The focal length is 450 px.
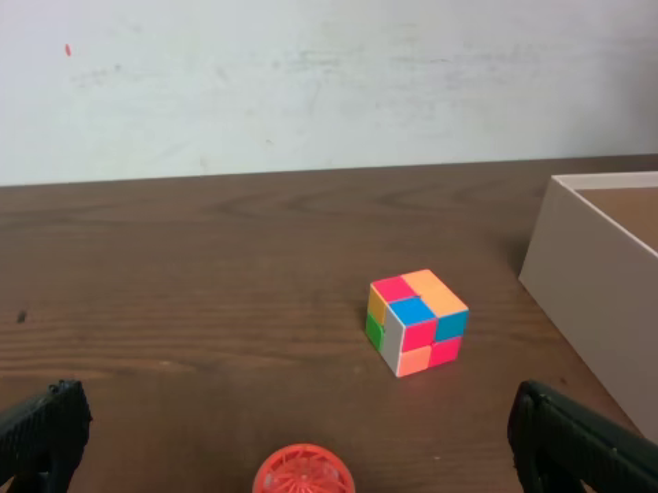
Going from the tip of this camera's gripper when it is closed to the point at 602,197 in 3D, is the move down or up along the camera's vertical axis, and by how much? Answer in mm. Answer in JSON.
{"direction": "up", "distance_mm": 73}

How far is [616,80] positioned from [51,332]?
28.50 inches

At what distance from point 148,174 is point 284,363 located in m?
0.38

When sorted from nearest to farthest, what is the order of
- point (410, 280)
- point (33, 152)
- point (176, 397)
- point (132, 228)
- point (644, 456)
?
point (644, 456) < point (176, 397) < point (410, 280) < point (132, 228) < point (33, 152)

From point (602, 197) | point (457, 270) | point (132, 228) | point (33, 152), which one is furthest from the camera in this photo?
point (33, 152)

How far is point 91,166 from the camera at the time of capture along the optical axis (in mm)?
565

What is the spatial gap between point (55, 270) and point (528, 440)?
17.25 inches

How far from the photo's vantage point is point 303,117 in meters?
0.57

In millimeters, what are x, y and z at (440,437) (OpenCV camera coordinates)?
(68, 117, 278)

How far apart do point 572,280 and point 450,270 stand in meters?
0.11

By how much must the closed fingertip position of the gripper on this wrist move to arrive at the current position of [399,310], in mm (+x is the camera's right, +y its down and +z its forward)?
(55, 8, 206)

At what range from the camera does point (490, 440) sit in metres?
0.28

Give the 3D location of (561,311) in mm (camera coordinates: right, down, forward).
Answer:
(179, 50, 359)

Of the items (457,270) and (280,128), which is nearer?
(457,270)

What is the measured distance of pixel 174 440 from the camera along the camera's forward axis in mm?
266

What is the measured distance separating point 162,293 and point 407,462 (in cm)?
24.3

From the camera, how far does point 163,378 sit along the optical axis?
0.31 metres

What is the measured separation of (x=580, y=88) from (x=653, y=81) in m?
0.10

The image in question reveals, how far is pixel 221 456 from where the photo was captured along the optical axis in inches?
10.20

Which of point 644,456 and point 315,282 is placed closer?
point 644,456

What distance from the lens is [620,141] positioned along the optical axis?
67.0 cm

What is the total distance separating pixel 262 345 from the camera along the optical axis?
0.34 meters

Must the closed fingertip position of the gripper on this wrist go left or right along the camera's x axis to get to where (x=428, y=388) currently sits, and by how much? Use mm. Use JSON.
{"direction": "right", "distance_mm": 76}

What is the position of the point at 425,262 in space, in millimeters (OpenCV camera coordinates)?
(91, 15, 438)

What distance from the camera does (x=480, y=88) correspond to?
0.59 metres

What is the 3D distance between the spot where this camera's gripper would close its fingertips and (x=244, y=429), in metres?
0.20

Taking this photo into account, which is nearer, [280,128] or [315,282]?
[315,282]
